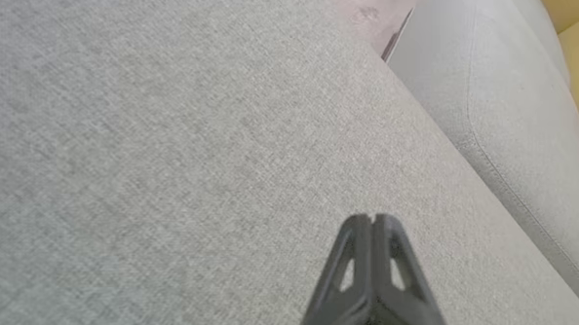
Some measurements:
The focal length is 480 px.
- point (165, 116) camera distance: 7.0 in
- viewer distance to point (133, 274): 5.4 in
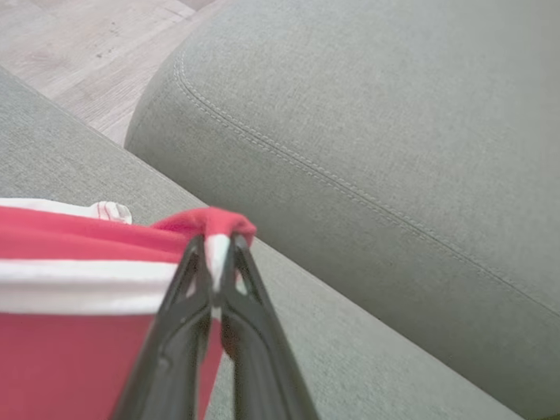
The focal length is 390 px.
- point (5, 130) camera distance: 8.8 in
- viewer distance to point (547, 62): 24.8 in
